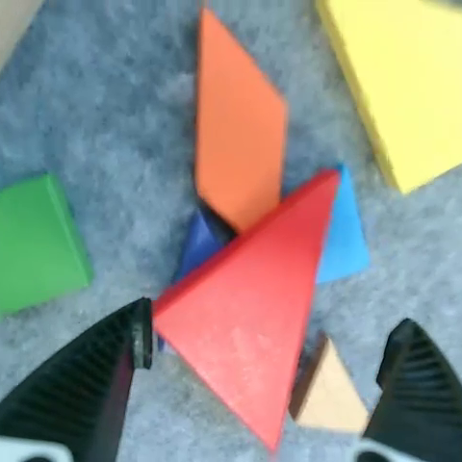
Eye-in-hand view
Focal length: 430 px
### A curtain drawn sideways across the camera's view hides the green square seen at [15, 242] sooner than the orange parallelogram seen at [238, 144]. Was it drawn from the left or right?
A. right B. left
B. left

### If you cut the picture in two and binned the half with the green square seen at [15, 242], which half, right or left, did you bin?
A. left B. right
A. left

